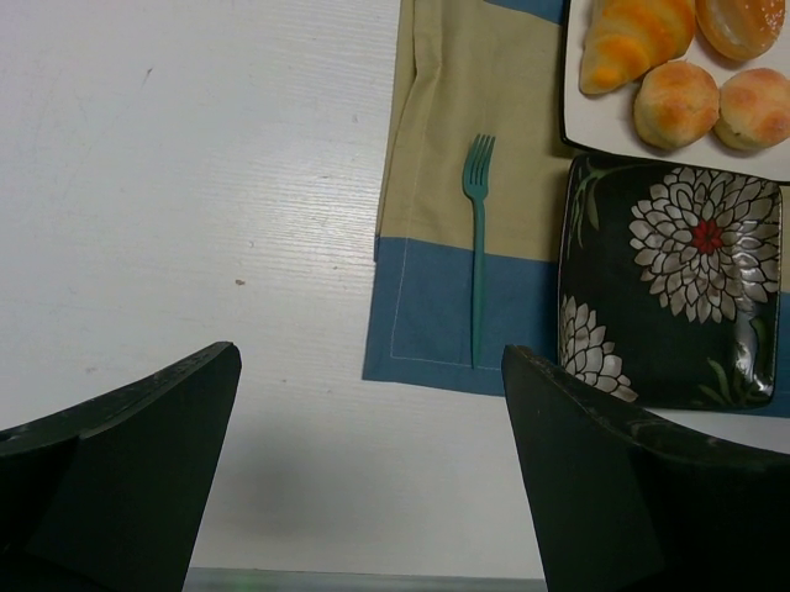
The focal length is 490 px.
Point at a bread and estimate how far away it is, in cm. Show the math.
Location: (635, 36)
Opposite edges: (584, 47), (688, 47)
Apparent span = 688 - 584 = 104 px
True span ≈ 7.7 cm
Depth = focal length * true span / apparent span = 490 * 7.7 / 104 = 36.3 cm
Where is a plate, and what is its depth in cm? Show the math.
Location: (670, 264)
Opposite edges: (663, 406), (675, 164)
Apparent span = sqrt((675 - 663)^2 + (406 - 164)^2) = 242 px
True span ≈ 19.2 cm
Depth = focal length * true span / apparent span = 490 * 19.2 / 242 = 38.9 cm
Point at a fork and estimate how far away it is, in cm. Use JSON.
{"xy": [478, 159], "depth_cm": 37.9}
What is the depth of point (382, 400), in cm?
36.8
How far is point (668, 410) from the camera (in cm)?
39.9
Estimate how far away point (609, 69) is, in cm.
36.7
